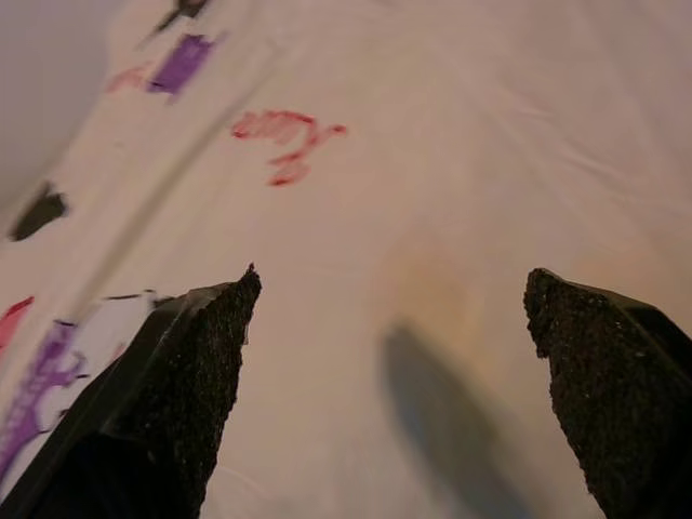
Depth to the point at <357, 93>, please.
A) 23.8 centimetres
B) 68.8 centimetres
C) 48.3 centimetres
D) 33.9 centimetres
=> A
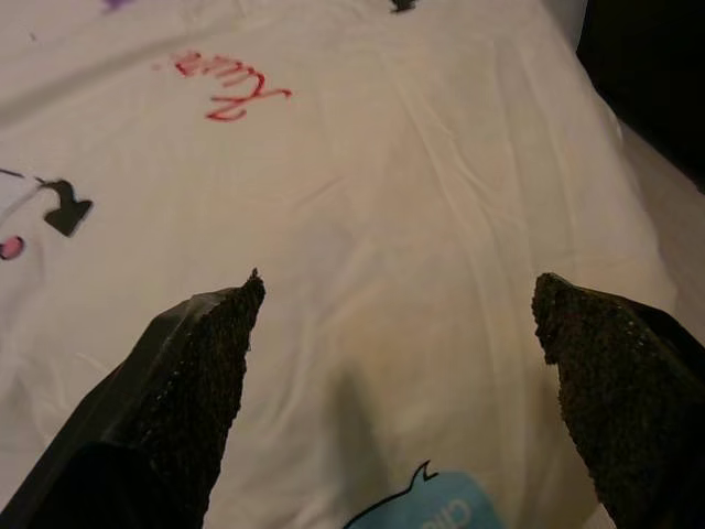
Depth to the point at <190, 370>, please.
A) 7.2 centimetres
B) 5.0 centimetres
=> A
